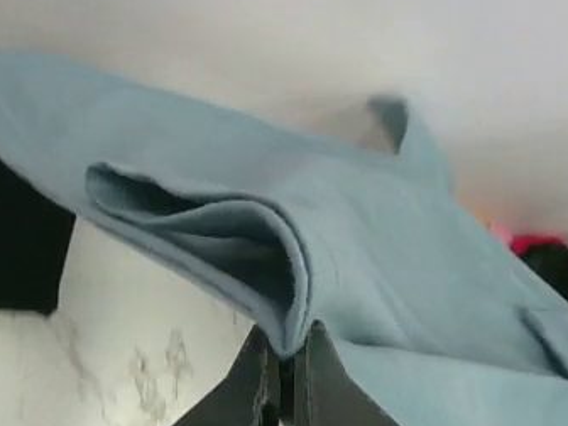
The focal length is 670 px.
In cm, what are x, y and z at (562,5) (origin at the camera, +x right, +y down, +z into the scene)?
(23.6, -17.6, 56.4)

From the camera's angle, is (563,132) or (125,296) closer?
(125,296)

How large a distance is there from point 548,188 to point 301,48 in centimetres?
39.4

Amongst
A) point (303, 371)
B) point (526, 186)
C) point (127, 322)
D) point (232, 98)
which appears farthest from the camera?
point (526, 186)

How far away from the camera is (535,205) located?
2.835 ft

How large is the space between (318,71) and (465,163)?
0.776 feet

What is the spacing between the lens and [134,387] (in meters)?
0.605

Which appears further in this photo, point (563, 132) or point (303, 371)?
point (563, 132)

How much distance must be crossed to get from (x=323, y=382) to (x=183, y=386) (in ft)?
1.850

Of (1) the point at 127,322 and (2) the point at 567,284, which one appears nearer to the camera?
(1) the point at 127,322

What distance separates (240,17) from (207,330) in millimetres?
305

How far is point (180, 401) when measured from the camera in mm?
626

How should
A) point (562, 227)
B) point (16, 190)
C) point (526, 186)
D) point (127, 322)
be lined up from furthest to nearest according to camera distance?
point (562, 227) > point (526, 186) > point (127, 322) > point (16, 190)

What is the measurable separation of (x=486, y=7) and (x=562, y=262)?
436 mm

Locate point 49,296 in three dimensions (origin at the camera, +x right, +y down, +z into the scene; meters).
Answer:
(-0.204, 0.073, 0.576)

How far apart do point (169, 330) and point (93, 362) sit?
0.083 metres

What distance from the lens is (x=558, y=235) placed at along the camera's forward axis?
93.5 centimetres

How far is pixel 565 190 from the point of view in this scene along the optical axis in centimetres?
82.5

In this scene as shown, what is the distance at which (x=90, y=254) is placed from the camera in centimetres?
62.8

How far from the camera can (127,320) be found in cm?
62.6

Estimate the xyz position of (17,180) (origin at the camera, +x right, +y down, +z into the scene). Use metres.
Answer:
(-0.234, -0.028, 0.586)

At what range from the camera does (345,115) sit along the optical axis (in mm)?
714

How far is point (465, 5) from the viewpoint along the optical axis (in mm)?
569
